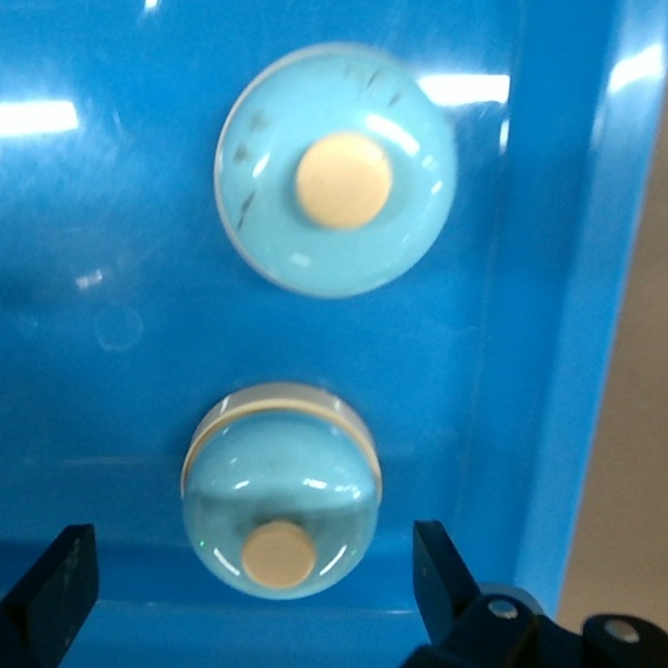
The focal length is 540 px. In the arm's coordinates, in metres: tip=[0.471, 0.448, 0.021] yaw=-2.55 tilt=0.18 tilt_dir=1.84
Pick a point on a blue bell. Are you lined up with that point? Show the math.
Blue bell: at (281, 494)
Spot straight below the gripper: (254, 532)
Error right in the image ~ 0.010 m
Error up in the image ~ 0.024 m
Image right, in the arm's axes = (cos(yaw), sin(yaw)) = (cos(-2.55), sin(-2.55)) = (-0.830, -0.558)
Image up, in the arm's axes = (-sin(yaw), cos(yaw)) = (0.558, -0.830)
Move = error right * image right + error up * image up = 0.010 * (-0.830, -0.558) + 0.024 * (0.558, -0.830) = (0.005, -0.026) m
New position = tip + move = (0.471, 0.448) + (0.005, -0.026) = (0.476, 0.422) m
Distance to move = sqrt(0.005**2 + (-0.026)**2) = 0.026 m
Lined up (within 0.02 m)? 0.026 >= 0.02, so no
